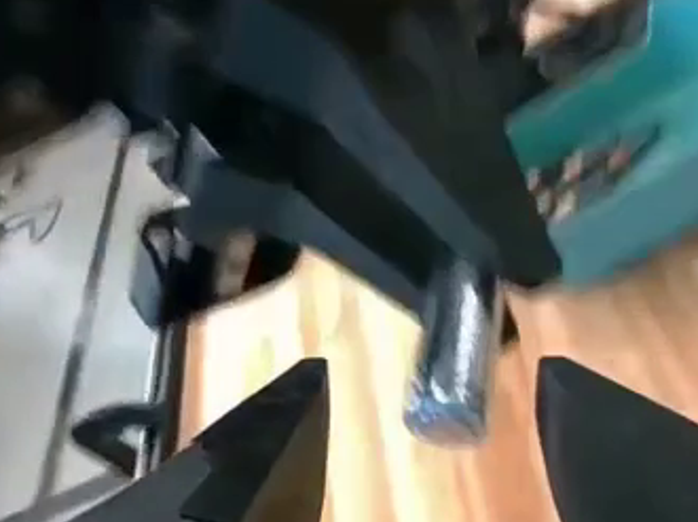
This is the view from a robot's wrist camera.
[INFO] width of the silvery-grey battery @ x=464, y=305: 1.3 cm.
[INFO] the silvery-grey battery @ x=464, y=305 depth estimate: 12.2 cm.
